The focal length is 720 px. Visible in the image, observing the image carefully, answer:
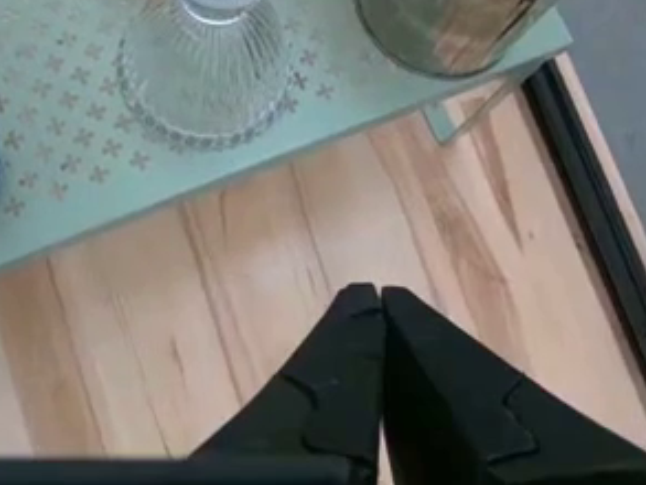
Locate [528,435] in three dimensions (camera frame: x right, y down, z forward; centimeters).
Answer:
(1.8, 1.7, 6.3)

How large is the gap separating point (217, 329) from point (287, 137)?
0.544 feet

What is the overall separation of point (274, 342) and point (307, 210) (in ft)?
0.273

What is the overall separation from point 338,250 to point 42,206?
215mm

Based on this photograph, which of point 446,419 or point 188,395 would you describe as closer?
point 446,419

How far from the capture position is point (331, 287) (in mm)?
435

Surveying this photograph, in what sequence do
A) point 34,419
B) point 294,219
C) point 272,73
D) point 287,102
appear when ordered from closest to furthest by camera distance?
point 272,73, point 287,102, point 34,419, point 294,219

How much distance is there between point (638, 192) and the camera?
4.767 feet

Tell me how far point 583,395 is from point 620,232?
0.357ft

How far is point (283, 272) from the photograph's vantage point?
43.1cm

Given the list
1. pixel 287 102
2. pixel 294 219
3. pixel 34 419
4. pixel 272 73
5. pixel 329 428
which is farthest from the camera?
pixel 294 219

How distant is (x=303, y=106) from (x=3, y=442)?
0.244 m

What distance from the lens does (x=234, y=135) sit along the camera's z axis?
271mm

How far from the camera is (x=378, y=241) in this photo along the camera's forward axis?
448 millimetres

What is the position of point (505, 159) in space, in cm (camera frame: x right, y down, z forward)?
(12.3, -5.6, 47.8)

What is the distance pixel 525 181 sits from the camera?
1.569 ft

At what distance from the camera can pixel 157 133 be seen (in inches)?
10.77

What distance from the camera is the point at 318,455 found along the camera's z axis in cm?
5.9

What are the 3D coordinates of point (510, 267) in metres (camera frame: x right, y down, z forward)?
(0.121, 0.016, 0.464)

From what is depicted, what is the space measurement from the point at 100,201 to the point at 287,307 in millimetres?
182

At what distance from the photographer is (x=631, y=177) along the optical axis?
145.7 centimetres

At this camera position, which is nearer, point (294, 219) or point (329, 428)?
point (329, 428)
